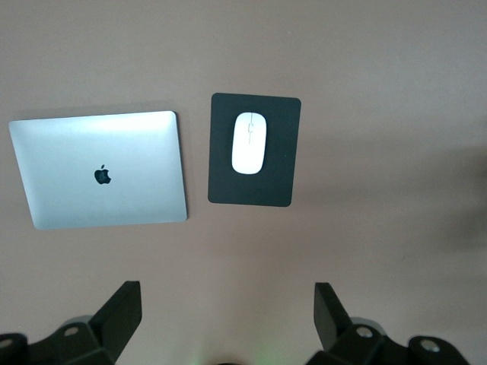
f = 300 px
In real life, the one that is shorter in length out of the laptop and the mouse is the mouse.
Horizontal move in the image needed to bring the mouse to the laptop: left.
